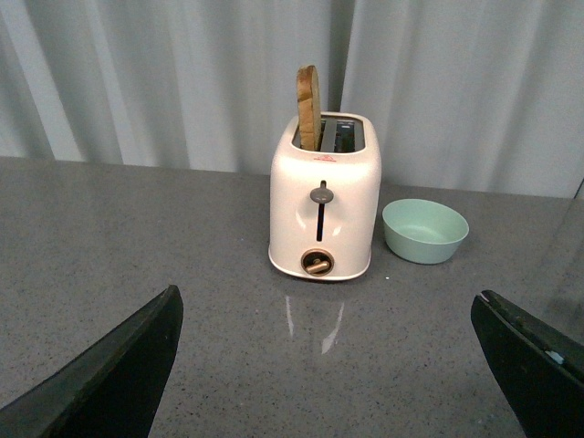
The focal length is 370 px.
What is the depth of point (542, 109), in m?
0.604
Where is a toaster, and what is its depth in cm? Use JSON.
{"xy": [325, 189], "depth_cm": 37.1}
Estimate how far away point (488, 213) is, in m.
0.633
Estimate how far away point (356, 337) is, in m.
0.392
